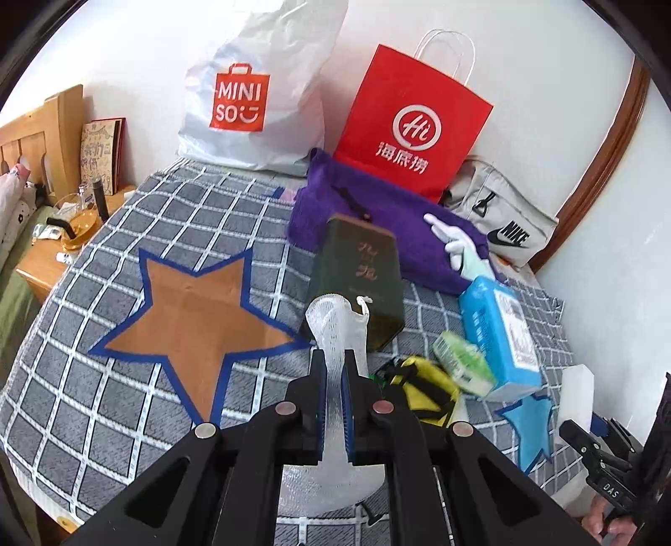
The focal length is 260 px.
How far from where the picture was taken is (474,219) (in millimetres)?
472

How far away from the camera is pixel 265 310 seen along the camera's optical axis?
0.23m

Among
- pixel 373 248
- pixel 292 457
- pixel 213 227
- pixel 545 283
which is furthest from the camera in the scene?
pixel 545 283

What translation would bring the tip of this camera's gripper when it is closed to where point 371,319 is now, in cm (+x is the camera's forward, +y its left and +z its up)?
(7.3, -3.2, 1.3)

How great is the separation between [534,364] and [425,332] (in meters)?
0.15

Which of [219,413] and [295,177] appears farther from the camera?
[295,177]

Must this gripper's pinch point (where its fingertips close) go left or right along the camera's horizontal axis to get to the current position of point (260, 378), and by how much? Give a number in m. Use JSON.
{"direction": "left", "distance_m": 0.057}

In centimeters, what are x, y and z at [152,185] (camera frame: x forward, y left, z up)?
(27.9, 25.7, 15.2)

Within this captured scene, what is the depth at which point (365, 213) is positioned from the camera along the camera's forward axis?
0.39m

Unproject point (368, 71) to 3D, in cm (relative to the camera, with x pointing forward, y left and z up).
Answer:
(29.4, -5.7, 34.8)

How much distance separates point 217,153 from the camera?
1.133 feet

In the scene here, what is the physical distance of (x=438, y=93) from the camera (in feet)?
1.00

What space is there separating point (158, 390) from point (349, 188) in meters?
0.41

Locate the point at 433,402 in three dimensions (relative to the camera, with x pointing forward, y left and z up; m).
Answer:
(0.204, -0.091, -0.099)

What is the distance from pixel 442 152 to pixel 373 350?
0.38 m

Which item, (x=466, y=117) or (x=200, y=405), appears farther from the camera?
(x=466, y=117)

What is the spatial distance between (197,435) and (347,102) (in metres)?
0.55

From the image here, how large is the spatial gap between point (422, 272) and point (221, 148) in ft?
1.16

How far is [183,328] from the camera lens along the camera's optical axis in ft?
0.64

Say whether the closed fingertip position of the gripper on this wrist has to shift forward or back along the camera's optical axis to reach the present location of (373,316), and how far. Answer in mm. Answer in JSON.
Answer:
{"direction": "forward", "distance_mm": 70}

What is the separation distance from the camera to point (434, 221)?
0.44 metres

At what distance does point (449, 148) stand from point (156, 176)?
1.606 feet

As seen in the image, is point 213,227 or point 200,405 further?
point 213,227

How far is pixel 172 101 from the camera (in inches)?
15.18

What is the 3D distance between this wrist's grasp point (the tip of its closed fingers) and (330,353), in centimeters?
1.1

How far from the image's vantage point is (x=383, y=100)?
1.081ft

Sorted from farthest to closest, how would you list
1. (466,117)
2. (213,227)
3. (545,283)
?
(545,283), (466,117), (213,227)
